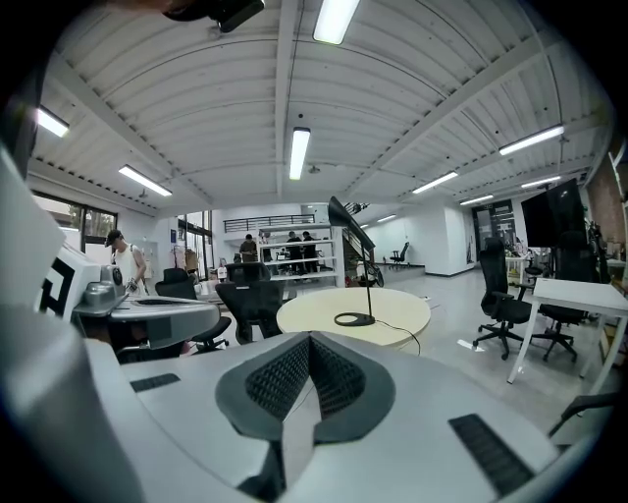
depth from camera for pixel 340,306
Around 1.03 m.
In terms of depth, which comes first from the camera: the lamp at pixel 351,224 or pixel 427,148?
The lamp at pixel 351,224 is closer.
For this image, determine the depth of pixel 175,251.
3.90 m or so.
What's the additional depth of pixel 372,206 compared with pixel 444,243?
About 1.88 m further away.
